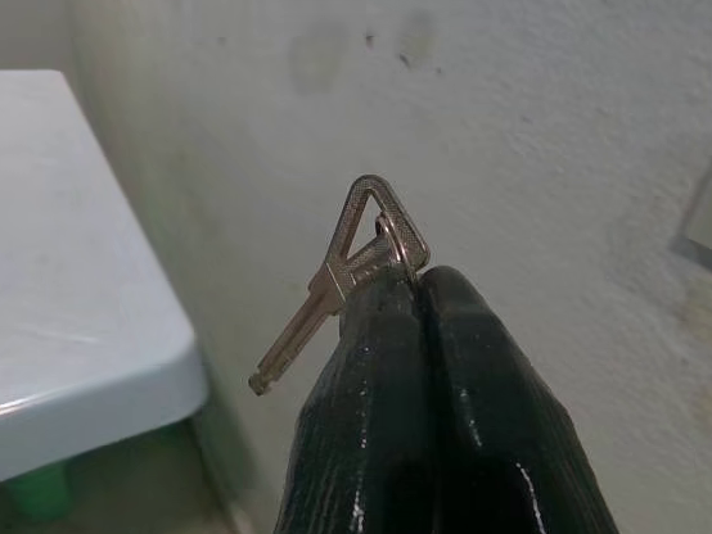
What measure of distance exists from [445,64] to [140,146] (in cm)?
79.6

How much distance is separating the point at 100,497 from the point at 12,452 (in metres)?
0.784

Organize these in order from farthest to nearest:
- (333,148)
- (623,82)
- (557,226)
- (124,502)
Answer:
1. (124,502)
2. (333,148)
3. (557,226)
4. (623,82)

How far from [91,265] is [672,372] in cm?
32.4

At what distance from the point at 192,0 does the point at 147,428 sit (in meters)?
0.437

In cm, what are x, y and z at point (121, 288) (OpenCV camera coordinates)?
(-14.2, 1.3, 31.6)

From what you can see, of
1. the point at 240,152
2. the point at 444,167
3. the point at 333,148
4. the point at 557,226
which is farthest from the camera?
the point at 240,152

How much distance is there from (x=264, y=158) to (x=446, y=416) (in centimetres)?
39.7

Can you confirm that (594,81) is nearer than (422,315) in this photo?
No

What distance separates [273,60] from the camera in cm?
38.5

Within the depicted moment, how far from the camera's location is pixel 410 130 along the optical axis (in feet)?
0.860

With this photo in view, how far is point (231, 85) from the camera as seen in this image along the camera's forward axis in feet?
1.546

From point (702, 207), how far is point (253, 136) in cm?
36.6

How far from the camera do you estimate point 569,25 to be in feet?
0.566

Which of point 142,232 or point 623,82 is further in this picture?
point 142,232

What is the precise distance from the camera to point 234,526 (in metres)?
0.815

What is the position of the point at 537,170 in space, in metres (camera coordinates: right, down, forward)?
(0.070, -0.037, 0.197)

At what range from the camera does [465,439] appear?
6.1cm

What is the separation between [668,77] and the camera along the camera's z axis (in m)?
0.149

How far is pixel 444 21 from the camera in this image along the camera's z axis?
0.226m

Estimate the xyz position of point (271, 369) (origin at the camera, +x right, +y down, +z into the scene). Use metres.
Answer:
(-0.022, 0.027, 0.139)

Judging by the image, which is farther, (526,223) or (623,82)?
(526,223)

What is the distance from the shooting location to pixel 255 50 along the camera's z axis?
1.349 ft
